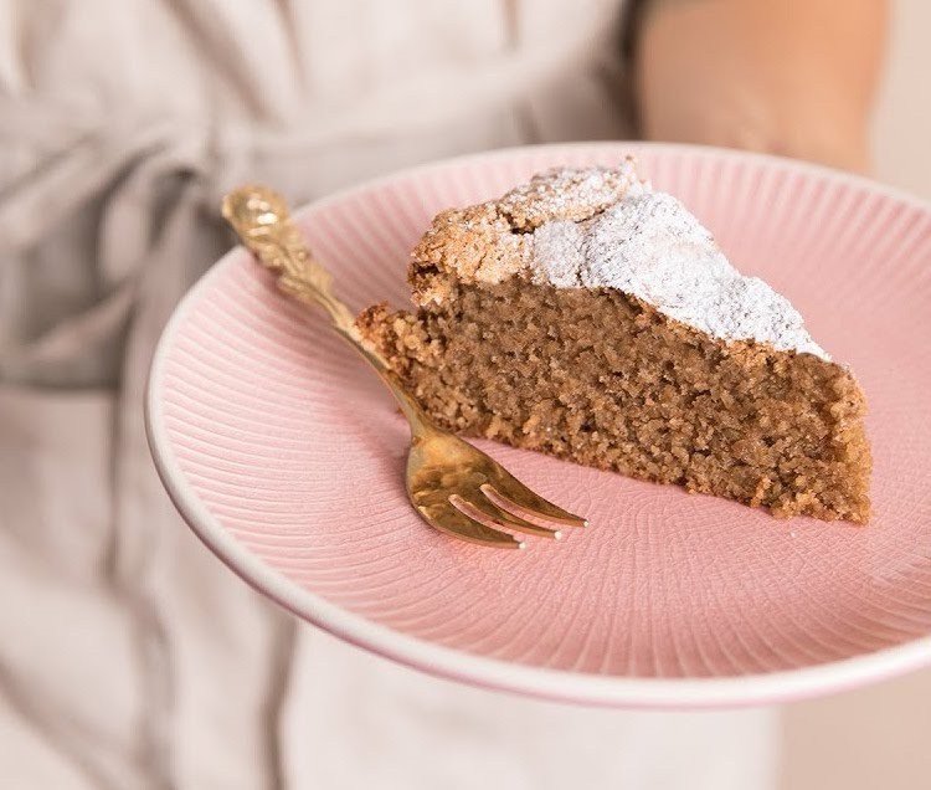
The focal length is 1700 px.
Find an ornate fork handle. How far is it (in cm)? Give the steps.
Location: (304, 275)
Endpoints: (235, 190), (428, 429)
Span in the image = sqrt((428 - 235)^2 + (429 - 190)^2) = 307 px
True span: about 7.8 cm
Depth = focal length * true span / span in the image = 1700 * 7.8 / 307 = 43.2 cm
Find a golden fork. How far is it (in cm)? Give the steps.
Location: (433, 449)
Endpoints: (232, 193), (520, 548)
Span in the image = sqrt((520 - 232)^2 + (548 - 193)^2) = 457 px
True span: about 10.6 cm
Depth = focal length * true span / span in the image = 1700 * 10.6 / 457 = 39.4 cm
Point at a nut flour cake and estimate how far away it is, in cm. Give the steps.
Location: (626, 347)
Endpoints: (413, 257), (868, 451)
Span in the image = sqrt((868 - 413)^2 + (451 - 257)^2) = 495 px
True span: about 11.7 cm
Depth = focal length * true span / span in the image = 1700 * 11.7 / 495 = 40.2 cm
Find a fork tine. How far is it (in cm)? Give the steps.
Location: (499, 516)
Endpoints: (449, 497), (560, 537)
Span in the image = sqrt((560 - 449)^2 + (537 - 497)^2) = 118 px
True span: about 2.6 cm
Depth = focal length * true span / span in the image = 1700 * 2.6 / 118 = 37.5 cm
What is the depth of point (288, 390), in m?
0.41
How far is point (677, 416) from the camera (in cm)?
40.5
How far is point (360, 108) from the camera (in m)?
0.52
